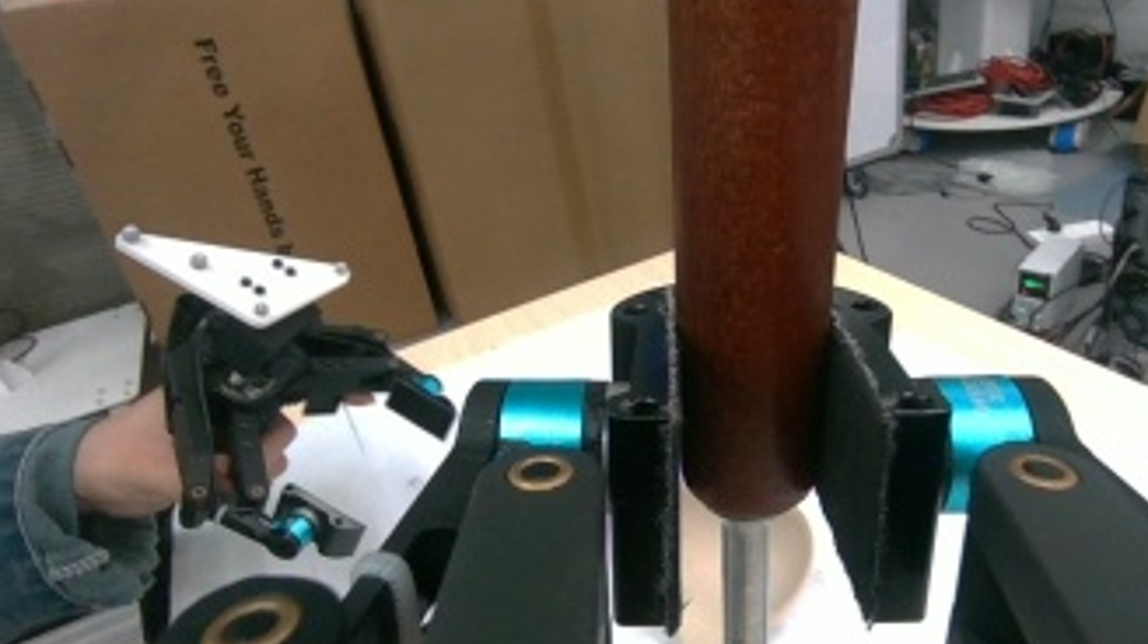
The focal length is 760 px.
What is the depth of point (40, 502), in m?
0.367
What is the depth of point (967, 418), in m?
0.078
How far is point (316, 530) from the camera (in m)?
0.335
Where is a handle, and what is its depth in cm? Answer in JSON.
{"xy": [764, 166], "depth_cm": 7.9}
